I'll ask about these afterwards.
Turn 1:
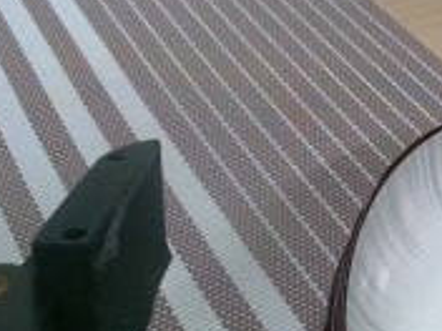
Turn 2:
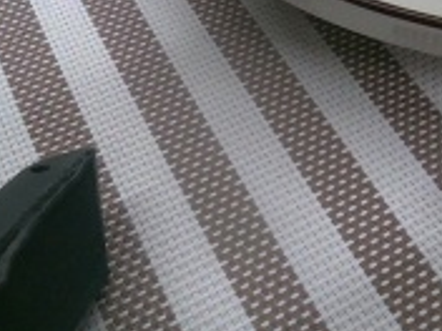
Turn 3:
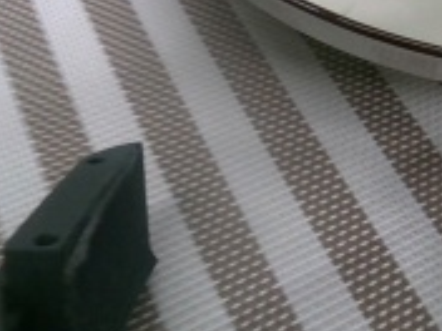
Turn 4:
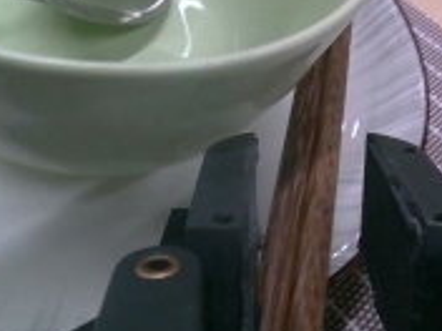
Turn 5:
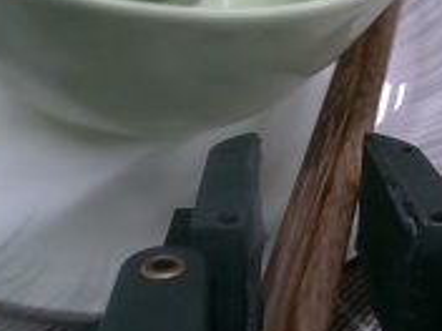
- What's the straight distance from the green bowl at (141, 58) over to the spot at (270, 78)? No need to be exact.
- 3 centimetres.
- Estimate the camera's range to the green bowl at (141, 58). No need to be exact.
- 9 centimetres.
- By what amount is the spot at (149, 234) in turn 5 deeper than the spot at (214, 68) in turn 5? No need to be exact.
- 5 centimetres.
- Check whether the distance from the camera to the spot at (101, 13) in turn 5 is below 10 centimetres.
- Yes.
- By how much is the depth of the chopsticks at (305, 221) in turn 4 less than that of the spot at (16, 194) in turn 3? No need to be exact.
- 3 centimetres.
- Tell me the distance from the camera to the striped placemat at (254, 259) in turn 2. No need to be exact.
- 10 centimetres.
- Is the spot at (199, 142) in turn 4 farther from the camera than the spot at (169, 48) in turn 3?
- No.
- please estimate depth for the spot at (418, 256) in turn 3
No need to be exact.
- 11 centimetres.
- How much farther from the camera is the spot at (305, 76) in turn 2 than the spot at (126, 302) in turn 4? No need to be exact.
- 6 centimetres.
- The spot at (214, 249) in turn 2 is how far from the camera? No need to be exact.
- 11 centimetres.
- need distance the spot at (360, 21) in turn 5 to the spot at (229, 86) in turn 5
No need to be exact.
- 3 centimetres.
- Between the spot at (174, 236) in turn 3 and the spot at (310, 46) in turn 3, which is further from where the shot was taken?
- The spot at (310, 46) in turn 3.
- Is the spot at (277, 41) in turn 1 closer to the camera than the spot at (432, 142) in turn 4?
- No.
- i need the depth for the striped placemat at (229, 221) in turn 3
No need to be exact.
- 11 centimetres.
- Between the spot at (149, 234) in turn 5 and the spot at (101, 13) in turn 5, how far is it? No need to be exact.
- 7 centimetres.
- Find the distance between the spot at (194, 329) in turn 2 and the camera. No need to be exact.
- 10 centimetres.
